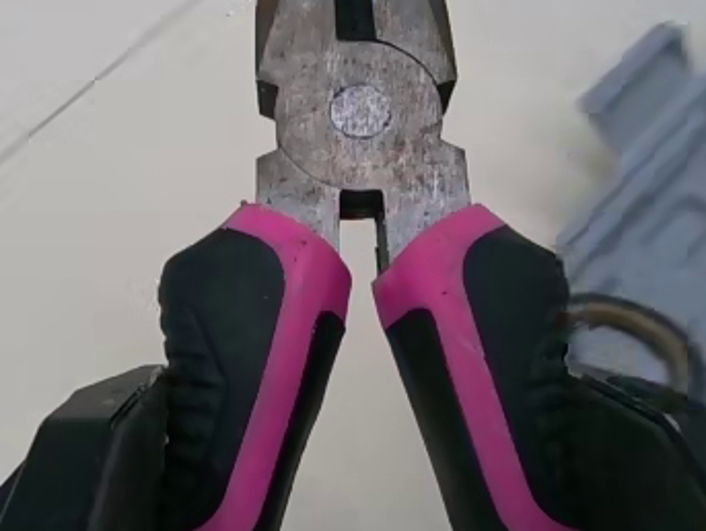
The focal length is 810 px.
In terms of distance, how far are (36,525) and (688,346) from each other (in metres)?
0.182

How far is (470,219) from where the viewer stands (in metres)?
0.097

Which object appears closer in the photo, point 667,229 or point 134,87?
point 667,229

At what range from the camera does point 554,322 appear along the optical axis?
8.7cm

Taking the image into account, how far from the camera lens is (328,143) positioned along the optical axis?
10.9cm

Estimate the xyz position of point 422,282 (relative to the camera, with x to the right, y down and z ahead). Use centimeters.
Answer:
(0.7, 0.2, 8.7)

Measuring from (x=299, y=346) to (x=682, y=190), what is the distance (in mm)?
176

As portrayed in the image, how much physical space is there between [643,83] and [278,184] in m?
0.171

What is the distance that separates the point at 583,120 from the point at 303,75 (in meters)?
0.174

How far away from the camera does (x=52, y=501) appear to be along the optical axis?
2.47 inches

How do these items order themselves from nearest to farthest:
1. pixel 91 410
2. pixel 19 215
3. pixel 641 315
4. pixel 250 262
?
pixel 91 410 < pixel 250 262 < pixel 641 315 < pixel 19 215

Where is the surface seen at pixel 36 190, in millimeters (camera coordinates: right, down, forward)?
(-120, -28, 301)

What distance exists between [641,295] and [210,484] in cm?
16.4

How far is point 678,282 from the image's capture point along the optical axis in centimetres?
22.0

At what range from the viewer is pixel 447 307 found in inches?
3.38

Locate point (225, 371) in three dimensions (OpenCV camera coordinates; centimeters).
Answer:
(-1.4, 1.2, 8.9)

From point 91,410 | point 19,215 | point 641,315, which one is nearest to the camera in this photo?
point 91,410

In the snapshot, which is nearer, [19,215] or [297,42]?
[297,42]

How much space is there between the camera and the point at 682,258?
22.4cm

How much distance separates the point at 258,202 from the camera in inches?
4.11

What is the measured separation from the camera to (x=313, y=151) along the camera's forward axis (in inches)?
4.25

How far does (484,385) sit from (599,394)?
0.53 inches
